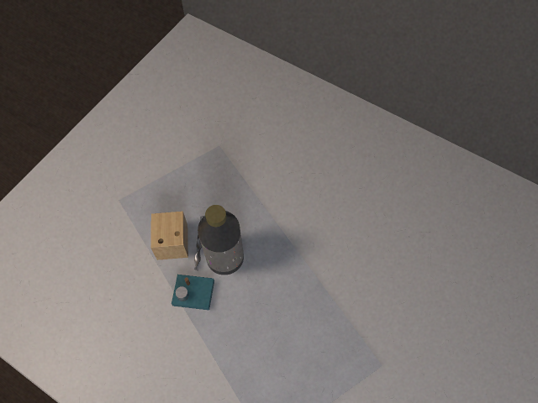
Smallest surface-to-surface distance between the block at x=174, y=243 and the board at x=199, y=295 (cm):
3.4 centimetres
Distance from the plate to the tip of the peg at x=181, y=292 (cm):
1.8 centimetres
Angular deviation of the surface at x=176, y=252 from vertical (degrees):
0 degrees
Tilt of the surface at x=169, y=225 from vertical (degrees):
90 degrees
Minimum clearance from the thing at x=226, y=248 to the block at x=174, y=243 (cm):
3.1 centimetres
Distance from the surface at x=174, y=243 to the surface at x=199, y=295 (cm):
9.6 centimetres
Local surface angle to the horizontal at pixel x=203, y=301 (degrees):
0 degrees
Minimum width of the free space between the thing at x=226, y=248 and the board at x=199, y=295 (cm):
1.3 centimetres
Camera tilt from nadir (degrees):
28 degrees
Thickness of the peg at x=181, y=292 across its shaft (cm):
1.9 centimetres
